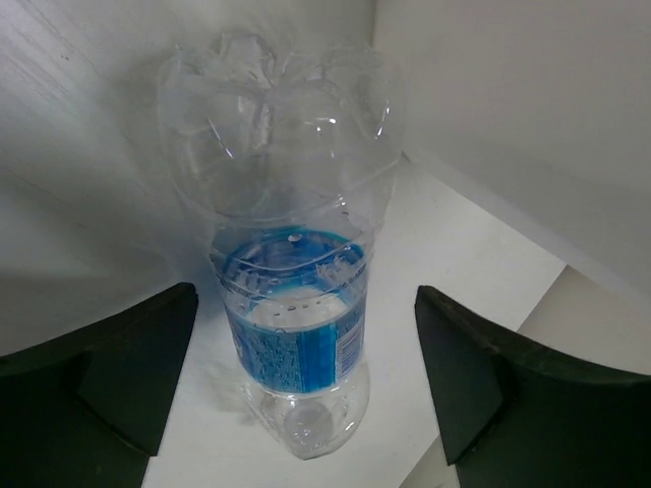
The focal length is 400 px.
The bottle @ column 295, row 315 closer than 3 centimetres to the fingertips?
Yes

